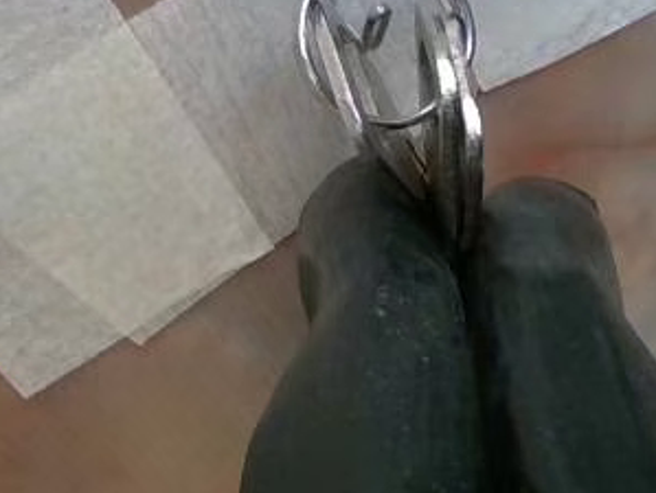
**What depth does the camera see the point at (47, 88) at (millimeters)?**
about 95 millimeters

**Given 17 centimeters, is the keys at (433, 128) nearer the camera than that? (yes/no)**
yes

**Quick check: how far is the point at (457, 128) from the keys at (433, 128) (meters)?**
about 0.003 meters

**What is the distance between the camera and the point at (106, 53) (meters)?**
about 0.096 meters

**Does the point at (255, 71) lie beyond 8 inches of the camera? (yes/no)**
no

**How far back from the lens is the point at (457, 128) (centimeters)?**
about 9.6 centimeters

